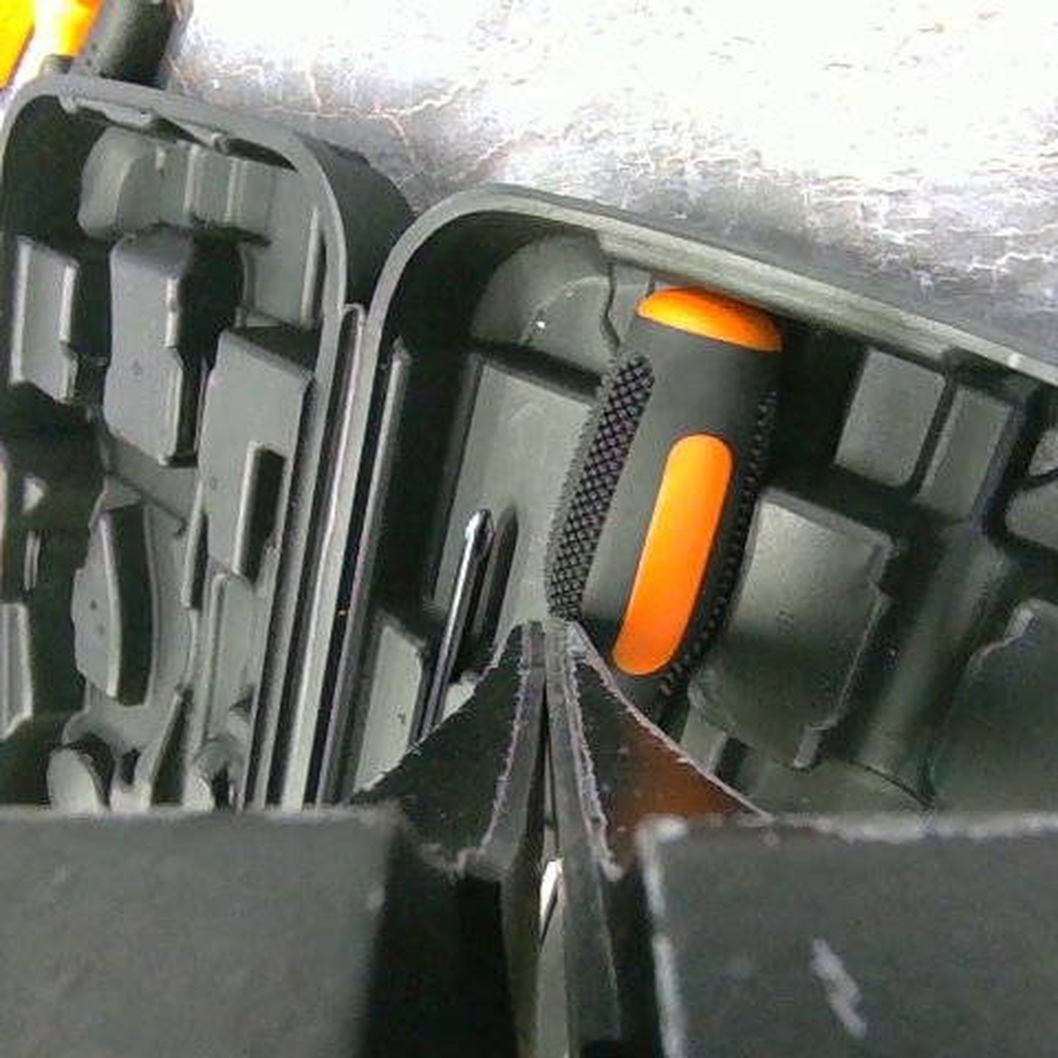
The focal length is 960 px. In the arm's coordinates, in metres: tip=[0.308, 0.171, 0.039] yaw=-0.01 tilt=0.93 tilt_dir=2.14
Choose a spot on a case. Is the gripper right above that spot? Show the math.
Case: at (294, 362)
Going straight down, the gripper lands at: (673, 599)
Offset right in the picture ≈ -0.077 m
Offset up in the picture ≈ 0.045 m
Picture right, in the arm's axes = (cos(yaw), sin(yaw)) = (cos(-0.01), sin(-0.01)) = (1.000, -0.010)
Picture up, in the arm's axes = (-sin(yaw), cos(yaw)) = (0.010, 1.000)
Move = offset right × picture right + offset up × picture up = -0.077 × (1.000, -0.010) + 0.045 × (0.010, 1.000) = (-0.077, 0.046) m
Goal = tip + move = (0.308, 0.171) + (-0.077, 0.046) = (0.231, 0.217) m
Length of the move = √((-0.077)² + 0.046²) = 0.090 m
Lined up (within 0.02 m)? 0.090 ≥ 0.02, so no
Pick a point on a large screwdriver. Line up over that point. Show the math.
Large screwdriver: at (664, 479)
Going straight down, the gripper lands at: (673, 599)
Offset right in the picture ≈ 0.015 m
Offset up in the picture ≈ 0.026 m
Picture right, in the arm's axes = (cos(yaw), sin(yaw)) = (cos(-0.01), sin(-0.01)) = (1.000, -0.010)
Picture up, in the arm's axes = (-sin(yaw), cos(yaw)) = (0.010, 1.000)
Move = offset right × picture right + offset up × picture up = 0.015 × (1.000, -0.010) + 0.026 × (0.010, 1.000) = (0.015, 0.026) m
Goal = tip + move = (0.308, 0.171) + (0.015, 0.026) = (0.323, 0.197) m
Length of the move = √(0.015² + 0.026²) = 0.030 m
Lined up to begin with (within 0.02 m)? 0.030 ≥ 0.02, so no
